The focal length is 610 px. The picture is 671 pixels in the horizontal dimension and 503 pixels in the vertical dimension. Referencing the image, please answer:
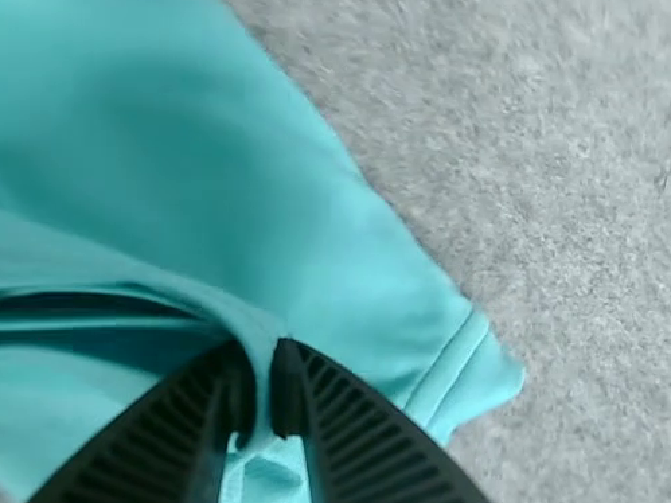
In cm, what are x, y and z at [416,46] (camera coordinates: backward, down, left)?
(-23.9, -8.1, -3.2)

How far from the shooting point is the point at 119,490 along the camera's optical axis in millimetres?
84

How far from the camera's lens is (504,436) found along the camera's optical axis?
0.22 m

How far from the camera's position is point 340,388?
11.0 cm

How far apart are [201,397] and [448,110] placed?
16.8cm

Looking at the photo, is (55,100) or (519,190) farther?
(519,190)

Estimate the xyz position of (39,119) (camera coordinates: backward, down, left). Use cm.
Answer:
(-16.4, -3.6, 8.1)

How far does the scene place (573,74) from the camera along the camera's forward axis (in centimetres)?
26.5

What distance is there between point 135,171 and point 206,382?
82 millimetres

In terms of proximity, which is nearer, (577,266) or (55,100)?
(55,100)

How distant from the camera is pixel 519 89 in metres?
0.25

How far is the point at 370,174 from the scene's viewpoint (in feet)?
0.72

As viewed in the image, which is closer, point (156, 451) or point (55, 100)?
point (156, 451)

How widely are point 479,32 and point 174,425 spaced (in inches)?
8.30

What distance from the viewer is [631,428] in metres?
0.24

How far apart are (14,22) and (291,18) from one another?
0.311ft

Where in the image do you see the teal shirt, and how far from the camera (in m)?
[102, 164], 0.168 m

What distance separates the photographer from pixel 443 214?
0.23 metres
